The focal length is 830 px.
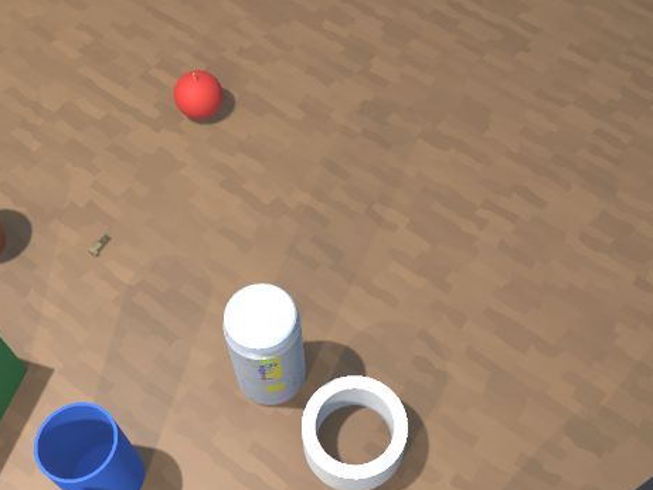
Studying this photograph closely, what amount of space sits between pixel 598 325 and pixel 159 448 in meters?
0.482

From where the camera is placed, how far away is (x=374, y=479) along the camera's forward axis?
0.785 metres

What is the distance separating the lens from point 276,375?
2.593 feet

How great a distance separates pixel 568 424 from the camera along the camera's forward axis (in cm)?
84.2

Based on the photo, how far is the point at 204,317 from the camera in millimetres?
912

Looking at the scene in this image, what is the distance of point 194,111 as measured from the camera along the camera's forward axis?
1.018m

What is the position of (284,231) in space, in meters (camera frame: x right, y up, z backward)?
(-0.049, 0.016, -0.966)

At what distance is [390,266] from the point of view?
94.0cm

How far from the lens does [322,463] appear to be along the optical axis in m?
0.779

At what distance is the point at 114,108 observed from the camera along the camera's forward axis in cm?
106.4

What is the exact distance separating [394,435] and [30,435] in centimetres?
36.7

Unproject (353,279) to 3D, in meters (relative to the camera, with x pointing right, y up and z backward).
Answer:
(0.030, -0.039, -0.933)

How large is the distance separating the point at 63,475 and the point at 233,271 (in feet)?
0.915
